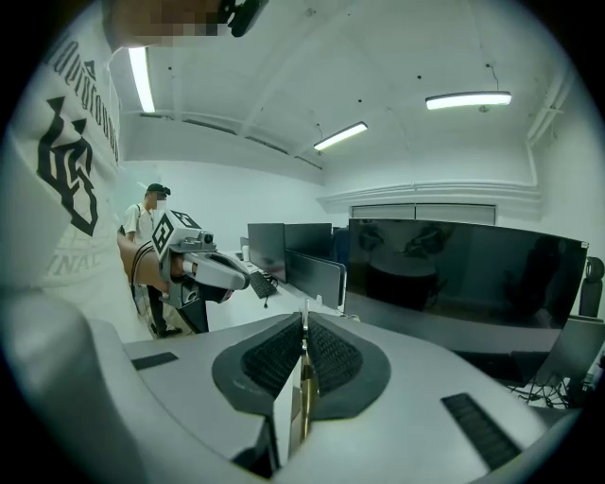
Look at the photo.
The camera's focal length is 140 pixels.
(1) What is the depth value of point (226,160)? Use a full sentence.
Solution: Seen from the camera, point (226,160) lies at a depth of 273 centimeters.
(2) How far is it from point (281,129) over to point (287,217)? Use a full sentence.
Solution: Measured in 3D, the distance from point (281,129) to point (287,217) is 225 centimeters.
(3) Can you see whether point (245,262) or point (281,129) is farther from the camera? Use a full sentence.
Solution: When point (245,262) and point (281,129) are compared by camera distance, the farther is point (281,129).
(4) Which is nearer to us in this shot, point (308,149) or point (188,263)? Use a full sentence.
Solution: Between point (308,149) and point (188,263), the one closer to the camera is point (188,263).
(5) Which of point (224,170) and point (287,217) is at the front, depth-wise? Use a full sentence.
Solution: Out of point (224,170) and point (287,217), closest to the camera is point (224,170).
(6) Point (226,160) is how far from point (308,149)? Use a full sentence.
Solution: Point (308,149) and point (226,160) sit about 231 centimeters from each other.
